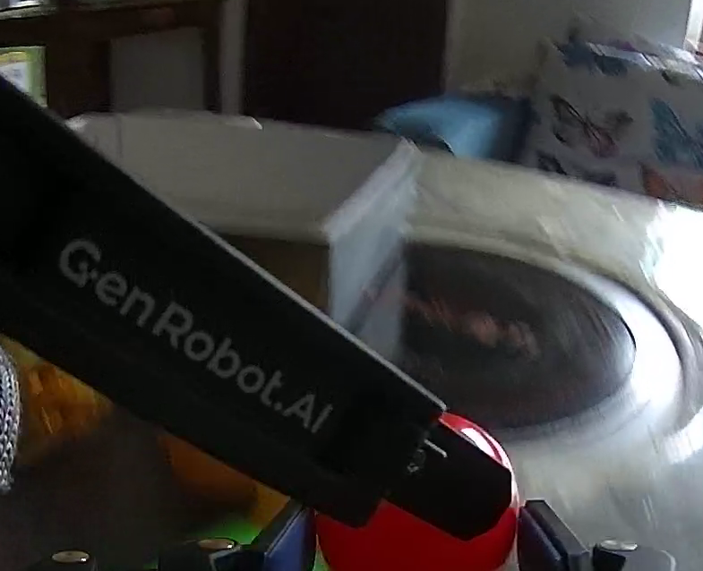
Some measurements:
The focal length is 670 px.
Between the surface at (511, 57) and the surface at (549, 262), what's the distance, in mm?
Estimated: 1751mm.

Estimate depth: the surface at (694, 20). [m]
1.766m.

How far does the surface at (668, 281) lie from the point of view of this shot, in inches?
Roughly 17.4in.

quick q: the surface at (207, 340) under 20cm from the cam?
Yes

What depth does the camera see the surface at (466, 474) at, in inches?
4.0in from the camera.

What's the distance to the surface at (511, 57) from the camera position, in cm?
That's 201.2cm.

